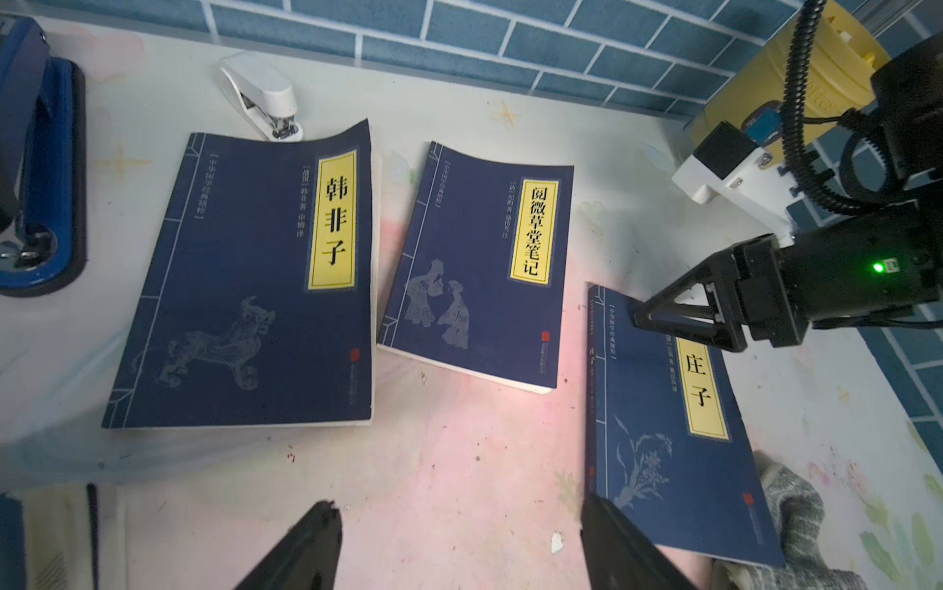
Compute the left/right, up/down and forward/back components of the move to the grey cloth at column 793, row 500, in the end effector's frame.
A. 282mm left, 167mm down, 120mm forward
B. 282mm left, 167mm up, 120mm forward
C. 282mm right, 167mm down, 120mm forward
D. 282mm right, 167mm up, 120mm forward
C
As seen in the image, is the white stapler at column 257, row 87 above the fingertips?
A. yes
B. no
A
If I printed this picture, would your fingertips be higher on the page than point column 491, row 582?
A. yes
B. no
A
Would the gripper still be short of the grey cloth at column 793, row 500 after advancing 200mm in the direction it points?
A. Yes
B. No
B
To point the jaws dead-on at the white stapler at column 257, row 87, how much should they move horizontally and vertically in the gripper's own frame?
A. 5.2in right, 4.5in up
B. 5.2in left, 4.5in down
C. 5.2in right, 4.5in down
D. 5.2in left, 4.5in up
D
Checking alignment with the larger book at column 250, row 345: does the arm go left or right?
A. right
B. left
B
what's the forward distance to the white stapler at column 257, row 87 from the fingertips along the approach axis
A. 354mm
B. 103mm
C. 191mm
C
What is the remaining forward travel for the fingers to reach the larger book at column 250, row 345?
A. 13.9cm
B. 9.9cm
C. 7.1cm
B
